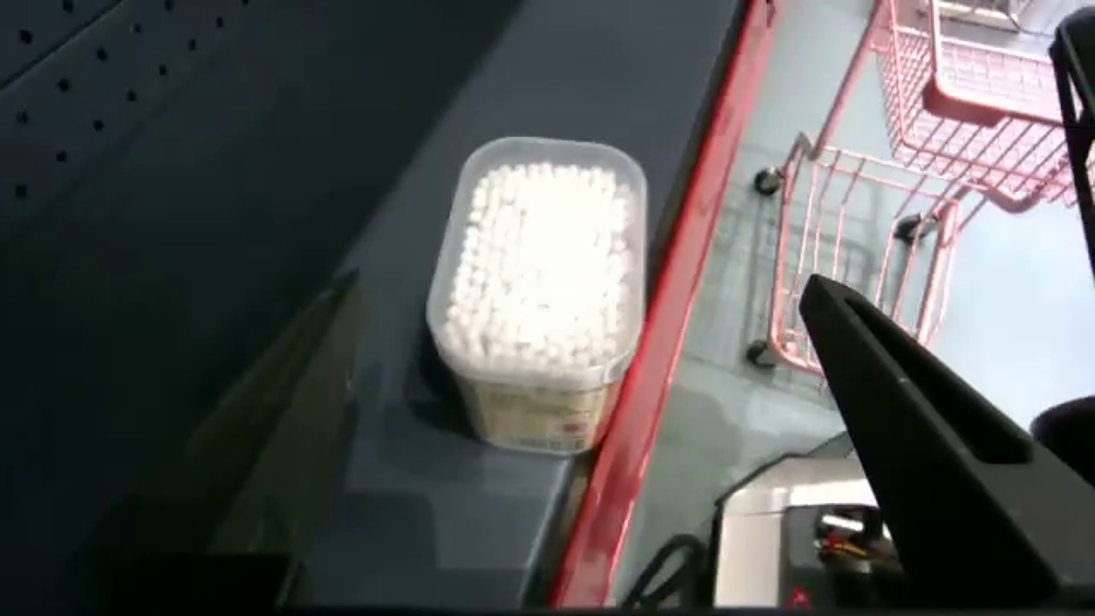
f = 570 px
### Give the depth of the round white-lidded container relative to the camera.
0.166 metres

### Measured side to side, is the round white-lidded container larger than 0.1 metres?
no

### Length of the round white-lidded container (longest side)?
0.111 metres

